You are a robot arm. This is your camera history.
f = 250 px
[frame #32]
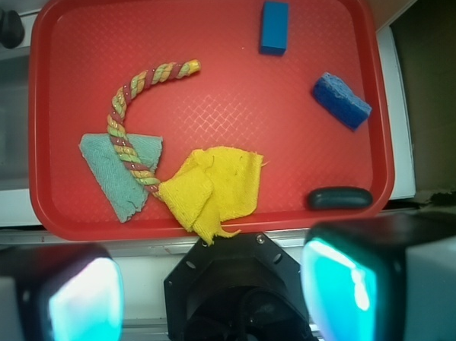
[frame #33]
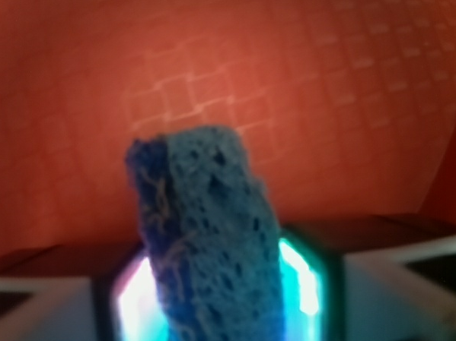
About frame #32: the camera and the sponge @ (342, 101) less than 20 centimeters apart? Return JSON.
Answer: {"answer": false}
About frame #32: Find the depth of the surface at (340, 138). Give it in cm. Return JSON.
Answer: {"answer_cm": 28.2}
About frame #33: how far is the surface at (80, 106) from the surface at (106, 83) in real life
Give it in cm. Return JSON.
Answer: {"answer_cm": 1.1}
